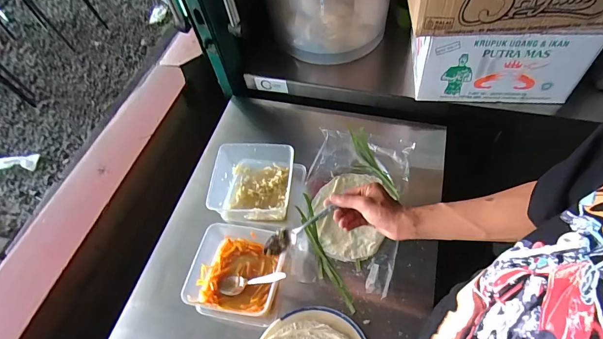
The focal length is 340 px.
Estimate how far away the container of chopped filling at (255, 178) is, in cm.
78.0
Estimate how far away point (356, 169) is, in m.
0.755
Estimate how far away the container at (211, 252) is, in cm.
67.3
